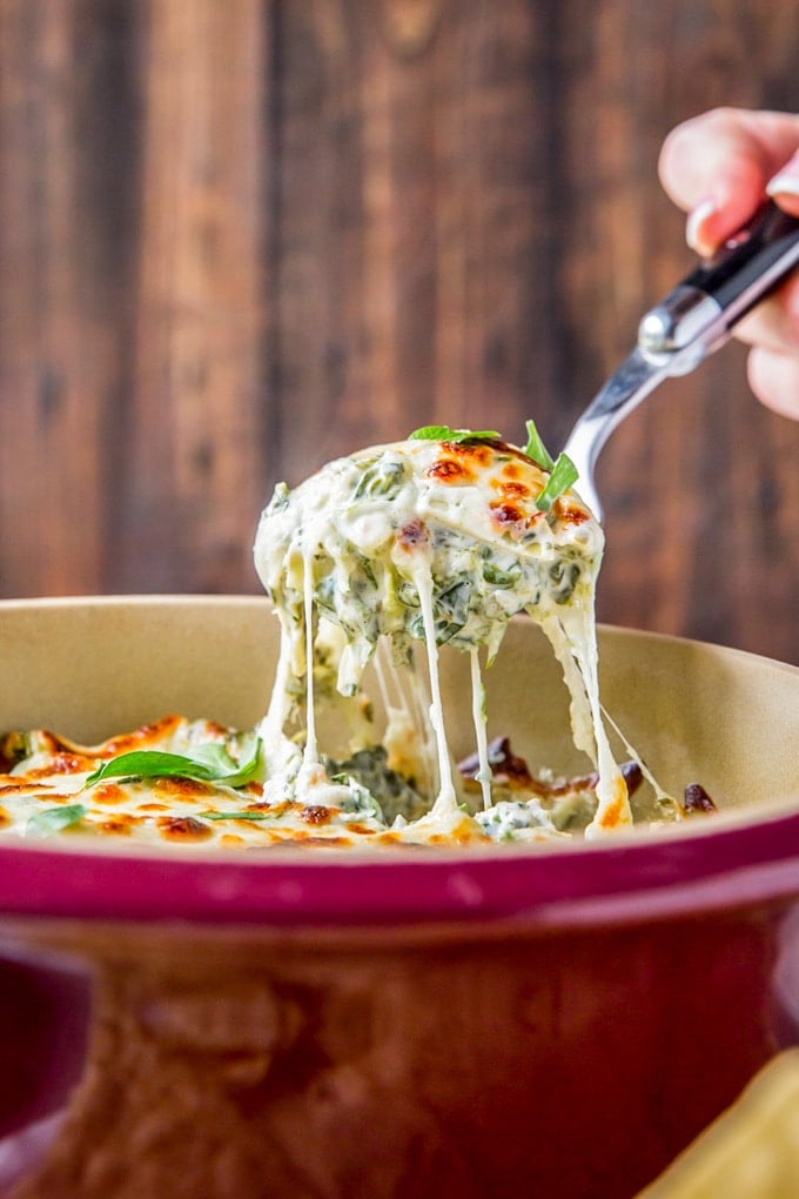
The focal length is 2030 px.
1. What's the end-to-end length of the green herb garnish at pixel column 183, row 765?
It comes to about 3.6 centimetres.
